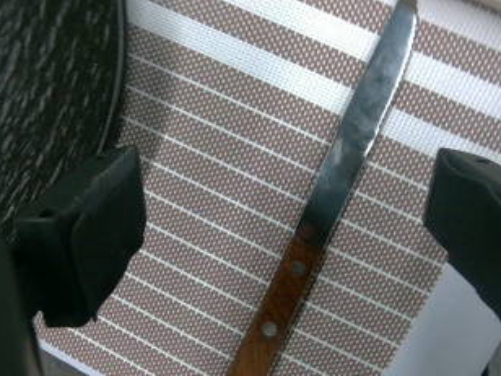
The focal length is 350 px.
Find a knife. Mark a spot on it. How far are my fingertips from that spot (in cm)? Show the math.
Where the fingertips would meet: pixel (292, 201), depth: about 11.2 cm
Knife: pixel (339, 173), depth: about 13.9 cm
Ahead = object depth - fingertip depth = 13.9 - 11.2 = 2.7 cm
Right of the fingertips: about 2.1 cm
Down from the fingertips: about -0.9 cm
Total distance = sqrt(ahead^2 + right^2 + down^2) = sqrt(2.7^2 + 2.1^2 + (-0.9)^2) = 3.5 cm
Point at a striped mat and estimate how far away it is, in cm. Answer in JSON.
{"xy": [241, 132], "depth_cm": 14.6}
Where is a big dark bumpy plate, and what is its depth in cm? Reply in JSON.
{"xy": [5, 100], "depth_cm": 14.6}
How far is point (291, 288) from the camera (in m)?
0.15
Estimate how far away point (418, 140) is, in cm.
13.7
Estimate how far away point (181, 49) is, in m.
0.14
